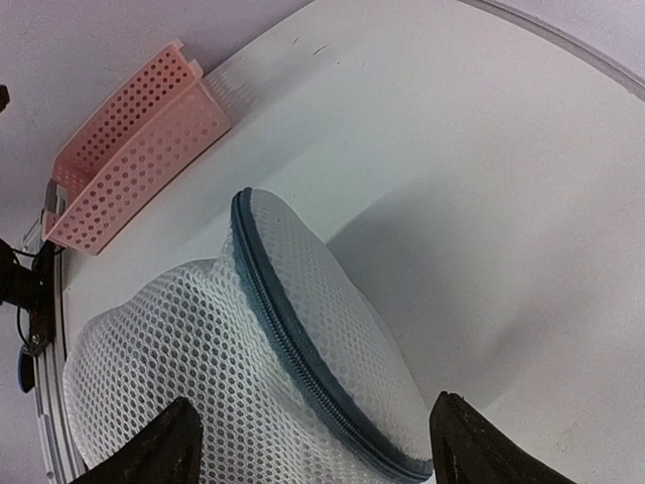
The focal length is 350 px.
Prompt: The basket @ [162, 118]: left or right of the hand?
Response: left

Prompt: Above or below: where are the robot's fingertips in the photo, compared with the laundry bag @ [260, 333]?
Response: Below.

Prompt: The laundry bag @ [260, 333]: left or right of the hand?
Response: left

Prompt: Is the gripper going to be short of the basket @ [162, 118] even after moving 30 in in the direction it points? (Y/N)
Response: N.

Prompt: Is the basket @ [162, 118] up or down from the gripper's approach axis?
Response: up

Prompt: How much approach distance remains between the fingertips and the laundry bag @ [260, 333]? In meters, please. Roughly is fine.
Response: 0.02

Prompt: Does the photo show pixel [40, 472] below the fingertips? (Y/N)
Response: Y.

